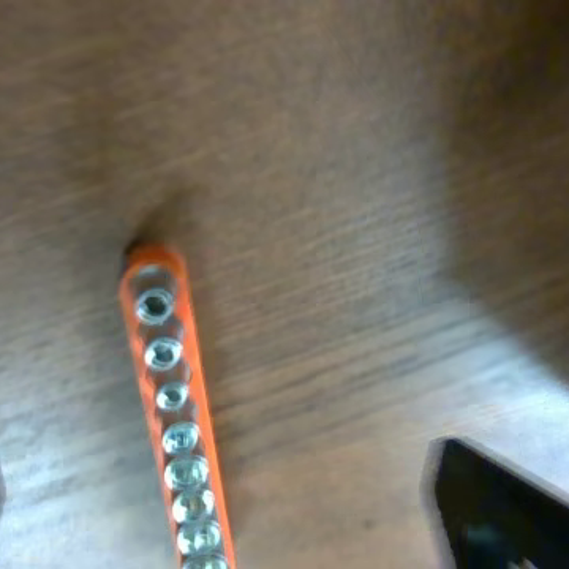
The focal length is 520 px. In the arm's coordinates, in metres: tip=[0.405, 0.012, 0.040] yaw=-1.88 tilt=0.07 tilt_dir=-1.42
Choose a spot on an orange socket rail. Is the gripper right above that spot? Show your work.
Orange socket rail: pixel (157, 305)
Where the gripper would land: (202, 353)
Gap right in the image ≈ -0.011 m
Gap up in the image ≈ 0.018 m
Image right, in the arm's axes = (cos(yaw), sin(yaw)) = (cos(-1.88), sin(-1.88)) = (-0.304, -0.953)
Image up, in the arm's axes = (-sin(yaw), cos(yaw)) = (0.953, -0.304)
Move = gap right × image right + gap up × image up = -0.011 × (-0.304, -0.953) + 0.018 × (0.953, -0.304) = (0.020, 0.005) m
Target = tip + move = (0.405, 0.012) + (0.020, 0.005) = (0.425, 0.017) m
Distance to move = √(0.020² + 0.005²) = 0.021 m
Lined up (within 0.02 m)? 0.021 ≥ 0.02, so no
